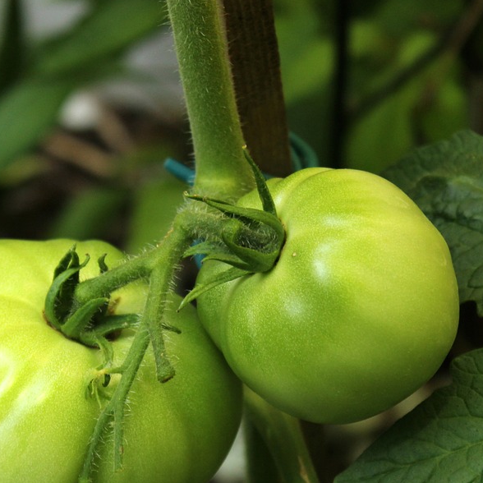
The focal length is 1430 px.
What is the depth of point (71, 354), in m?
0.308
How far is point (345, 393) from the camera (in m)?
0.292
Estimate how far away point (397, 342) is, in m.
0.286
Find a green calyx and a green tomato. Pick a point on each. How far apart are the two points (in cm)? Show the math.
Green calyx: at (242, 237), depth ≈ 29.9 cm
Green tomato: at (43, 401), depth ≈ 30.0 cm
Difference in the image plane ≈ 5.4 cm
Depth difference = 30.0 − 29.9 = 0.1 cm
Total distance = √(difference in the image plane² + depth difference²) = √(5.4² + 0.1²) = 5.4 cm
